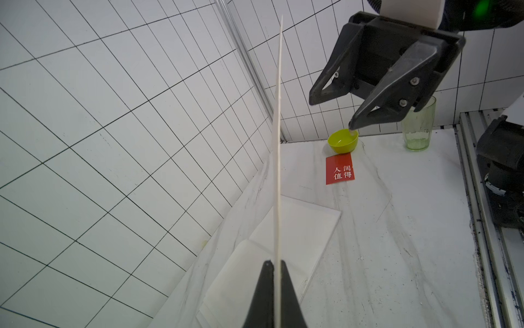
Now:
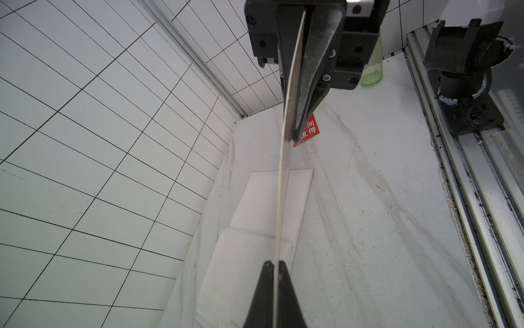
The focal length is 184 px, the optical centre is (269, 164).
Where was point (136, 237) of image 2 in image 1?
[167, 220]
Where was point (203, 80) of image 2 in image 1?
[258, 102]
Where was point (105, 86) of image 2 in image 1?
[185, 89]
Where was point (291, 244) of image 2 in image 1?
[306, 277]
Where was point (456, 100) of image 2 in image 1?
[504, 191]
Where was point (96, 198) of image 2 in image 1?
[150, 176]
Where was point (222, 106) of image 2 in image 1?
[267, 127]
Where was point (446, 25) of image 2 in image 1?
[507, 120]
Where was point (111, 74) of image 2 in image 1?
[192, 82]
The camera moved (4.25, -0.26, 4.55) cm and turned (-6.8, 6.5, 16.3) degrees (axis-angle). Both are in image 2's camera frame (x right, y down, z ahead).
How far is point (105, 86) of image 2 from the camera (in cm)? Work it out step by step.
Match in image 1: (185, 89)
Lens distortion: small, but non-square pixels can throw off triangulation
Estimated depth ≈ 52.2 cm
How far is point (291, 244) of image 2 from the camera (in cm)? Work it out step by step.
Match in image 1: (306, 277)
Lens distortion: small, but non-square pixels can throw off triangulation
Estimated depth ≈ 41.4 cm
